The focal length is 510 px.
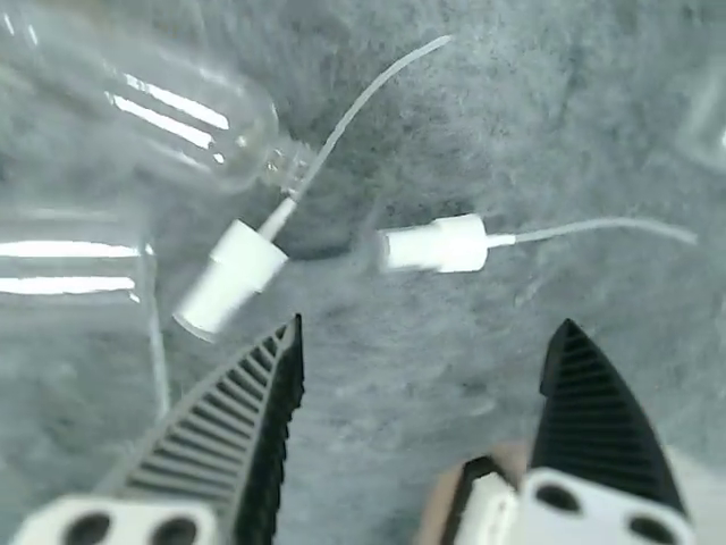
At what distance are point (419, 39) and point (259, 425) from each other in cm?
15.9

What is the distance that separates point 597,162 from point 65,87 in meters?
0.20

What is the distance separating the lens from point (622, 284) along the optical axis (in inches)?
8.69

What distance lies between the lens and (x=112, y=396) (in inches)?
7.45

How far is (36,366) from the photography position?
0.18 meters

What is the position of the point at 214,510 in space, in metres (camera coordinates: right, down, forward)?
(-0.022, 0.035, 0.076)

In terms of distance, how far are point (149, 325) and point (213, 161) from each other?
6.4 cm

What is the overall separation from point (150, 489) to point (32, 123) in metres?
0.15

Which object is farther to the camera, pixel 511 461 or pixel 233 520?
pixel 511 461

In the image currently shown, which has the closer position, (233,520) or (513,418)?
(233,520)

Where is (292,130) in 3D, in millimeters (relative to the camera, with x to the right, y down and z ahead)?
(-27, -54, 191)

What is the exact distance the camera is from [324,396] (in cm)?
20.4

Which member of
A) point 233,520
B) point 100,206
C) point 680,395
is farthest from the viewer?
point 680,395

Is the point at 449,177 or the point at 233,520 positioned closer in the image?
the point at 233,520

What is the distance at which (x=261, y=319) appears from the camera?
196 mm

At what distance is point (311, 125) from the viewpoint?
19.2 centimetres

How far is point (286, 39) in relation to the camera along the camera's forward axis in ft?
0.61

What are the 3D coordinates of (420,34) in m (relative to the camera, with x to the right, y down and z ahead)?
(0.021, -0.091, 0.195)

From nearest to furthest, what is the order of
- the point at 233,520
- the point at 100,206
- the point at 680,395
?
the point at 233,520
the point at 100,206
the point at 680,395

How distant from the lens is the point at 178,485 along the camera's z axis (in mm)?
80

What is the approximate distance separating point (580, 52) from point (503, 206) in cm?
6.8

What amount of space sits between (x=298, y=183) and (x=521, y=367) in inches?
4.72

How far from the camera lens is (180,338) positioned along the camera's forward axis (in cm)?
19.1
